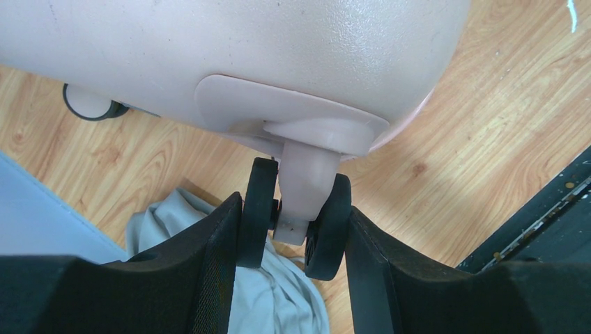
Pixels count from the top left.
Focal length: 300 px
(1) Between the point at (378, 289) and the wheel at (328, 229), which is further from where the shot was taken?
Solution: The wheel at (328, 229)
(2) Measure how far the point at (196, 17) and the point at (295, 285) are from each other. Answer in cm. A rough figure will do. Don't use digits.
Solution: Thirty-five centimetres
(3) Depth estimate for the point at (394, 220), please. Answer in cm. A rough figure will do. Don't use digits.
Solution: Thirty-six centimetres
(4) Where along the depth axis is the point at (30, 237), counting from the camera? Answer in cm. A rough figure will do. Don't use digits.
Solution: Forty centimetres
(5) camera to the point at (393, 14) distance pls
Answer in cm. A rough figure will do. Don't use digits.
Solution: Seven centimetres
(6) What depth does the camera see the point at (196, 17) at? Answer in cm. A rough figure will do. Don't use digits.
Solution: Eight centimetres
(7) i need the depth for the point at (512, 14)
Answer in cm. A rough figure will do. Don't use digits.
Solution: Thirty centimetres
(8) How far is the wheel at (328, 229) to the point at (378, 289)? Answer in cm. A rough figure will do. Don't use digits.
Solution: Four centimetres
